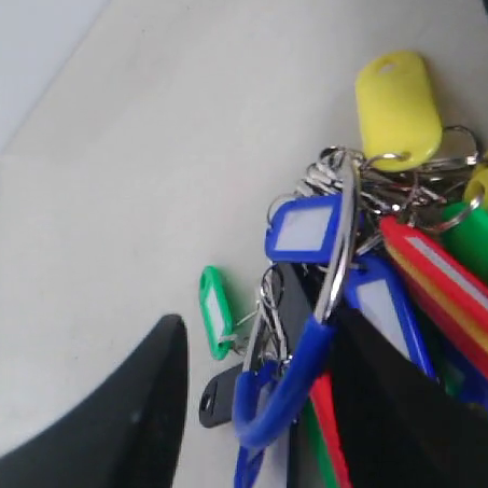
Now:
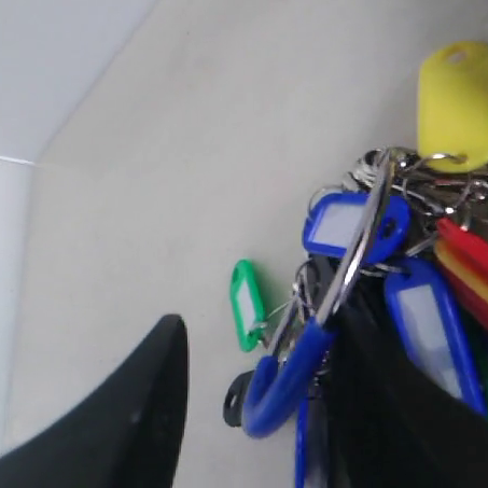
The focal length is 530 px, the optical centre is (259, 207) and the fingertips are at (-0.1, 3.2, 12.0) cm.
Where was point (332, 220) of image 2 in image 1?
[291, 227]
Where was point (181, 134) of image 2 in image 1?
[141, 133]
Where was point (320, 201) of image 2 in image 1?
[278, 210]
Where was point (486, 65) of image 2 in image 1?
[416, 74]
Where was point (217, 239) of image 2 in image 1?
[182, 244]
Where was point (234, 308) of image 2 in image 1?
[204, 315]
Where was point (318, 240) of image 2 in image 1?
[280, 248]
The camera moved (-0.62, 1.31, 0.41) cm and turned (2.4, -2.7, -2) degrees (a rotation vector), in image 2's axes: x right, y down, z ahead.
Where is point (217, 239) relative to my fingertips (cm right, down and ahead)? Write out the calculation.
In image 1: (182, 244)
Lens distortion: small
Corrected for the turn = (182, 244) rotated by (-2.4, 2.7, 2) degrees = (205, 264)
Parallax in y = 264 - 239 = 25 px
Pixels from centre = 264 - 207 = 57 px
Depth = (focal length * move down - pixels from centre * move ahead) / parallax = (530 * 1.31 - 57 * 0.41) / 25 = (694.3 - 23.37) / 25 = 670.93 / 25 = 26.8 cm
Right of the camera = (x - centre x) * depth / focal length = (217 - 259) * 26.8 / 530 = -2.1 cm
Down from the camera = (y - centre y) * depth / focal length = (239 - 207) * 26.8 / 530 = 1.6 cm
From the fingertips = (right, down, depth) - fingertips = (-2.1, 1.6, 26.8) - (-0.1, 3.2, 12.0) = (-2.0, -1.6, 14.8) cm
Would the fingertips close on that exact spot? no
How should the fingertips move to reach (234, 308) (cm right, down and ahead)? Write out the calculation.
In image 1: (204, 315)
Lens distortion: small
Corrected for the turn = (204, 315) rotated by (-2.4, 2.7, 2) degrees = (225, 336)
Parallax in y = 336 - 308 = 28 px
Pixels from centre = 336 - 207 = 129 px
Depth = (focal length * move down - pixels from centre * move ahead) / parallax = (530 * 1.31 - 129 * 0.41) / 28 = (694.3 - 52.89) / 28 = 641.41 / 28 = 22.9 cm
Right of the camera = (x - centre x) * depth / focal length = (234 - 259) * 22.9 / 530 = -1.1 cm
Down from the camera = (y - centre y) * depth / focal length = (308 - 207) * 22.9 / 530 = 4.4 cm
From the fingertips = (right, down, depth) - fingertips = (-1.1, 4.4, 22.9) - (-0.1, 3.2, 12.0) = (-1.0, 1.2, 10.9) cm
Would the fingertips close on that exact spot? no
